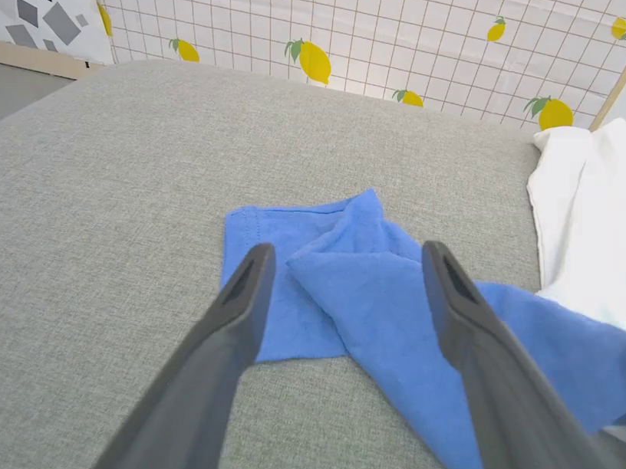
Input: distance from camera to the lemon-print grid screen at (x=321, y=26)? Answer in a sentence.
Output: Relative to the camera, the lemon-print grid screen at (x=321, y=26) sits at a depth of 85.2 cm.
Input: Find the depth of the spot at (x=288, y=296). Answer in a sentence.
Output: The estimated depth of the spot at (x=288, y=296) from the camera is 20.7 cm.
Input: Is the spot at (x=288, y=270) or is the spot at (x=343, y=16) the farther one from the camera? Answer in a sentence.
Output: Of the two, the spot at (x=288, y=270) and the spot at (x=343, y=16), the farther is the spot at (x=343, y=16).
Input: Estimate the true distance between the spot at (x=288, y=296) and the lemon-print grid screen at (x=321, y=26). Answer in a sentence.
Output: From the spot at (x=288, y=296) to the lemon-print grid screen at (x=321, y=26) it is 82.7 cm.
Input: Give me the depth of the spot at (x=391, y=112). Answer in a sentence.
Output: In this image, the depth of the spot at (x=391, y=112) is roughly 40.5 cm.
Input: Which has the larger distance to the camera, the spot at (x=420, y=6) or the spot at (x=462, y=442)? Answer in a sentence.
Output: Of the spot at (x=420, y=6) and the spot at (x=462, y=442), the one sitting further away is the spot at (x=420, y=6).
Input: Tell me the distance between the camera and the spot at (x=617, y=290). Answer in a sentence.
Output: The camera sees the spot at (x=617, y=290) at a depth of 21.4 cm.
